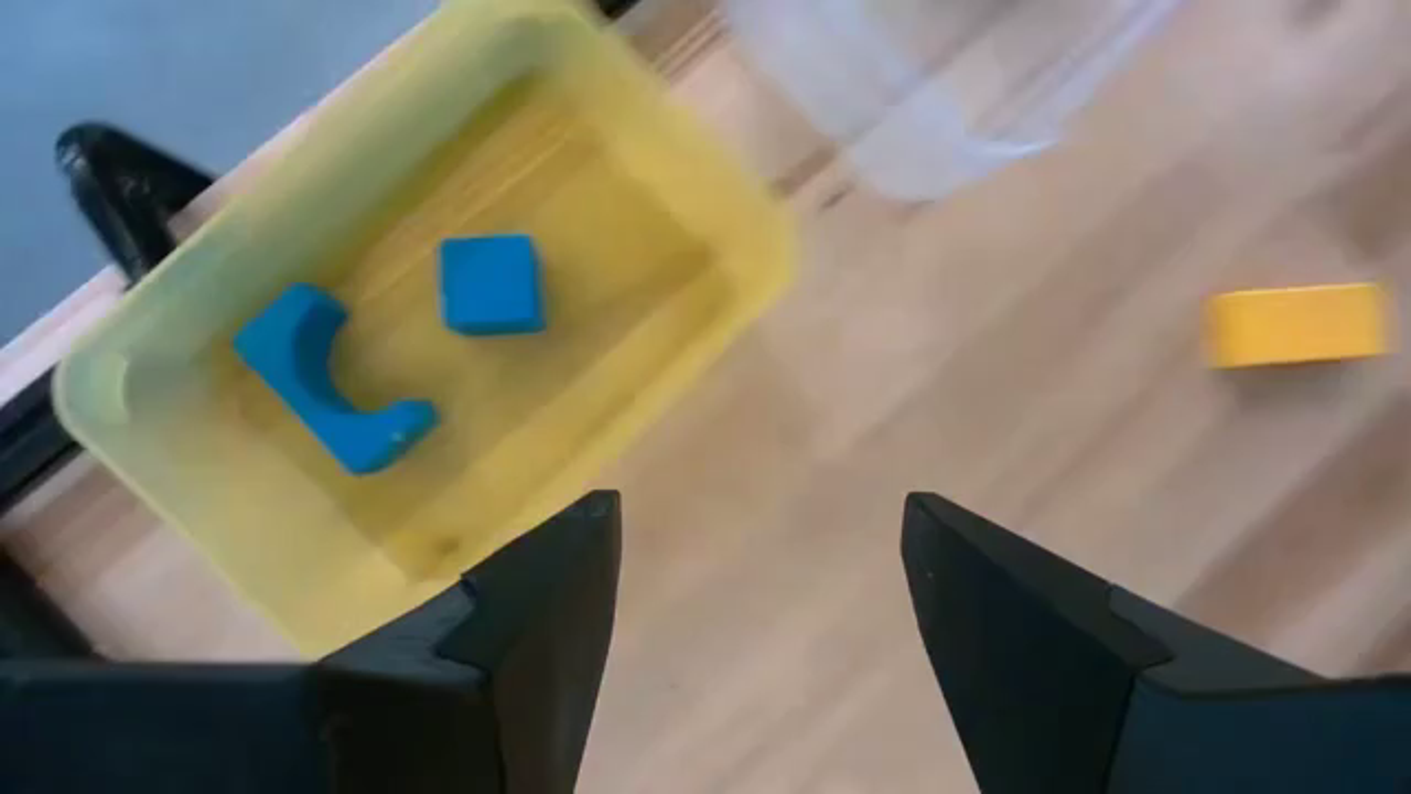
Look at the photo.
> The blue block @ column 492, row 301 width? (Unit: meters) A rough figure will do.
0.03 meters
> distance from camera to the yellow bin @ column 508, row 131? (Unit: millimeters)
265 millimeters
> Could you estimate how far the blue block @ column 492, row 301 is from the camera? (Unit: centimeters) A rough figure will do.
23 centimeters
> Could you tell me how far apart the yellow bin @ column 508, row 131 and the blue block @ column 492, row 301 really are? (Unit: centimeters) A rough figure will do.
8 centimeters
